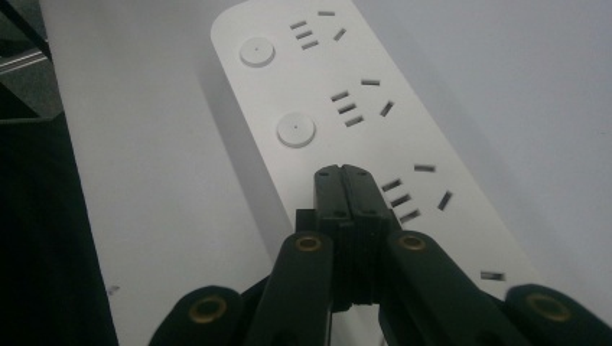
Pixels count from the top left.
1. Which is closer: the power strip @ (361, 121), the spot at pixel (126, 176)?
The power strip @ (361, 121)
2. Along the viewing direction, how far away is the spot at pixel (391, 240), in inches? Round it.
3 in
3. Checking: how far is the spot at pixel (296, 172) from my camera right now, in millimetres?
118 mm
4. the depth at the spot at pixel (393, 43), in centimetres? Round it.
18 cm
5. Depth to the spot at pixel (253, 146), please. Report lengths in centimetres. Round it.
16 cm
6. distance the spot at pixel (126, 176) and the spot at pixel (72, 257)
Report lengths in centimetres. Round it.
7 cm
